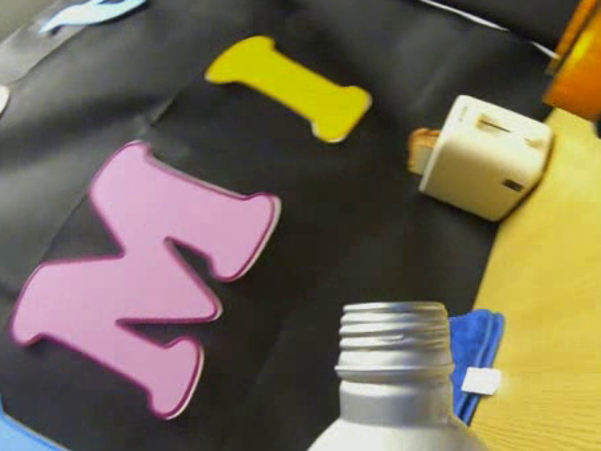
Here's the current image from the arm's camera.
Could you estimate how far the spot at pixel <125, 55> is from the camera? About 72.6 centimetres.
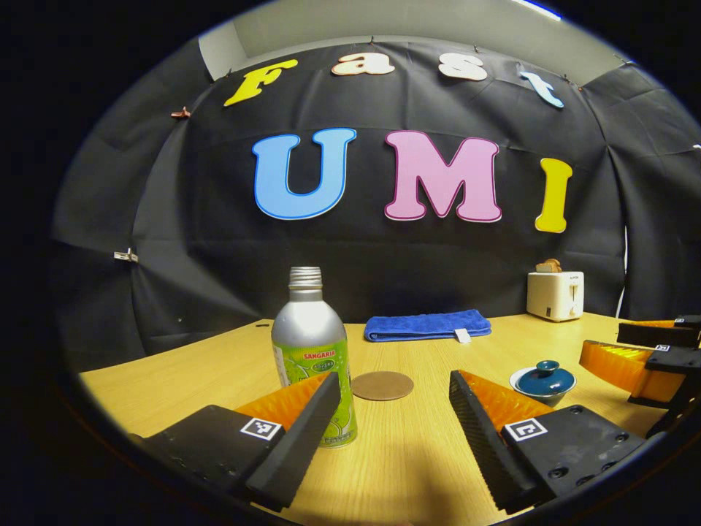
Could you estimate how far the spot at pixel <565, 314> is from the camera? About 43.0 centimetres.
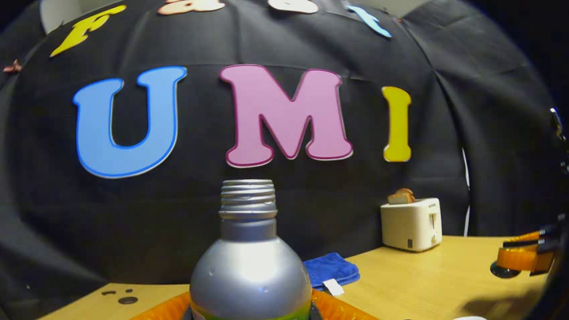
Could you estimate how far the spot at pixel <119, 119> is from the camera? About 36.9 centimetres.
